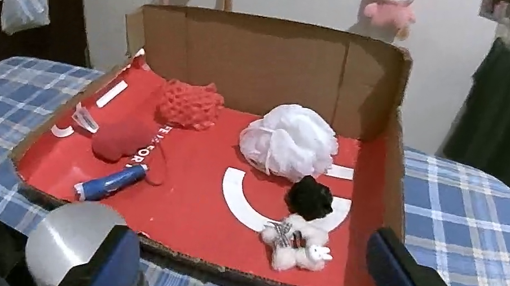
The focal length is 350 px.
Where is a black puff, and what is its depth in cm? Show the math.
Pixel: (308, 197)
Endpoints: (291, 187), (329, 213)
Size in pixels = sqrt((329 - 291)^2 + (213 - 187)^2) = 46 px
Real size ≈ 4.5 cm
Distance from the camera = focal length * real size / size in pixels = 350 * 4.5 / 46 = 34.2 cm
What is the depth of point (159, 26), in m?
0.453
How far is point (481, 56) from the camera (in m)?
1.076
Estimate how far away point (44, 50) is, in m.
1.393
